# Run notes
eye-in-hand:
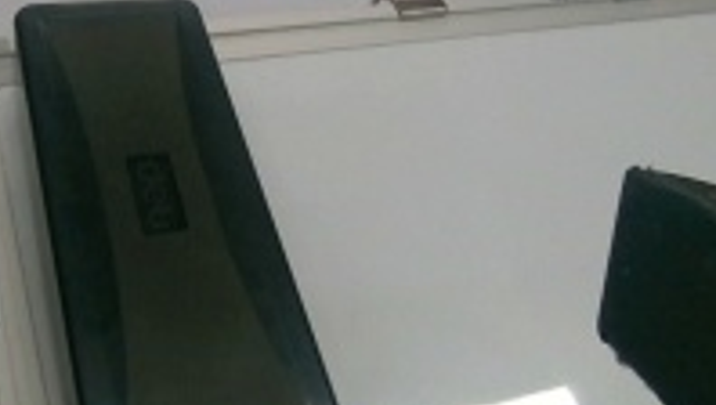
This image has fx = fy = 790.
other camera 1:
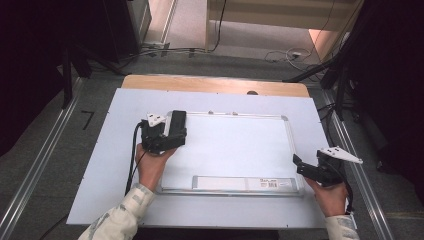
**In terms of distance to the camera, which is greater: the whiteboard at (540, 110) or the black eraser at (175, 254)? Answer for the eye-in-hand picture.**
whiteboard

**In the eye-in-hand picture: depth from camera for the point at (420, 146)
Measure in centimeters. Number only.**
24.4

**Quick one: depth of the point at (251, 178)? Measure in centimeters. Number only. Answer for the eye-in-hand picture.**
17.8

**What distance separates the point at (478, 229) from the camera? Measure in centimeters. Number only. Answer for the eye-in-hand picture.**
23.2

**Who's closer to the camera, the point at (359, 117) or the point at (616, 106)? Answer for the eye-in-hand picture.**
point at (359, 117)

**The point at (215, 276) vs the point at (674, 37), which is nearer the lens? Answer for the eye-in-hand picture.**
point at (215, 276)

